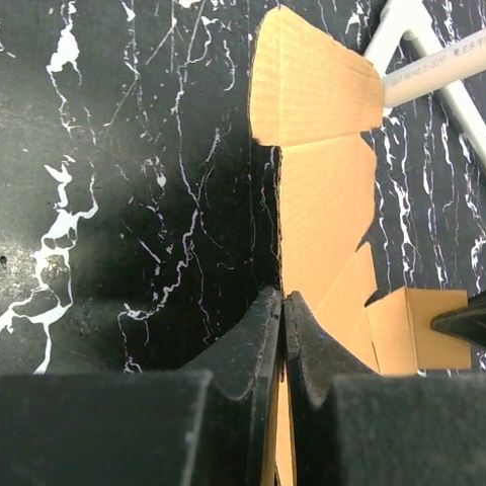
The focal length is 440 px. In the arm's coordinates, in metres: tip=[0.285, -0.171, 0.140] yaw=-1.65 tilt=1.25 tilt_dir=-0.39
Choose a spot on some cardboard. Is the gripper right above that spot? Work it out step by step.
Cardboard: pixel (316, 86)
Where the gripper would land: (127, 321)
Error right in the picture ≈ 0.021 m
Error up in the picture ≈ 0.093 m
Picture right, in the arm's axes = (cos(yaw), sin(yaw)) = (cos(-1.65), sin(-1.65)) = (-0.079, -0.997)
Picture up, in the arm's axes = (-sin(yaw), cos(yaw)) = (0.997, -0.079)
Move = error right × picture right + error up × picture up = 0.021 × (-0.079, -0.997) + 0.093 × (0.997, -0.079) = (0.091, -0.028) m
Target = tip + move = (0.285, -0.171) + (0.091, -0.028) = (0.376, -0.199) m
Distance to move = √(0.091² + (-0.028)²) = 0.095 m
Lined up (within 0.02 m)? 0.095 ≥ 0.02, so no
